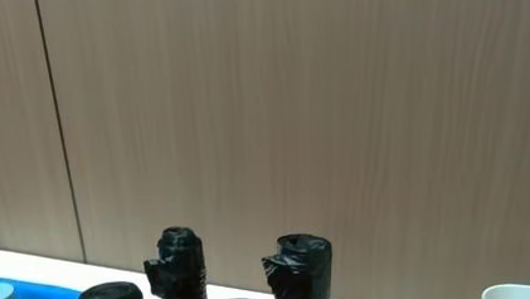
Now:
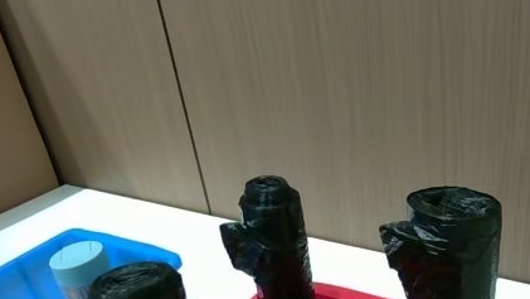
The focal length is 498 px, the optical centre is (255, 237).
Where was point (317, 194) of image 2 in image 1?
hidden
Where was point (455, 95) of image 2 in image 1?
[292, 174]
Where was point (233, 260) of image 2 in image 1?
[152, 287]
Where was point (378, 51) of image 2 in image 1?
[239, 139]
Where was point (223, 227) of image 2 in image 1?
[146, 263]
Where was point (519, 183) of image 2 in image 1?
[335, 235]
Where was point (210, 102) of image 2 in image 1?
[95, 167]
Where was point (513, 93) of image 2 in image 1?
[329, 176]
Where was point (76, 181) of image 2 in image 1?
out of view
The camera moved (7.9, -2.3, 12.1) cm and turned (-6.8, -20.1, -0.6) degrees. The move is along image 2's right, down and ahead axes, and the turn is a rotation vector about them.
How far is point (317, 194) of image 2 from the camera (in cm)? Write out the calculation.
Match in image 1: hidden, so can't triangulate
Estimated depth ≈ 55.0 cm
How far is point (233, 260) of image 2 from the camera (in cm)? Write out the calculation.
Match in image 1: (152, 287)
Lens distortion: small
With the camera's turn undone = (152, 287) rotated by (6.8, 20.1, 0.6) degrees = (329, 227)
Shift in x = 329 - 233 = 96 px
Pixels from centre = 329 - 255 = 74 px
Depth = (focal length * move right - pixels from centre * move ahead) / shift = (498 * 7.9 - 74 * 12.1) / 96 = (3934.2 - 895.4) / 96 = 3038.8 / 96 = 31.7 cm
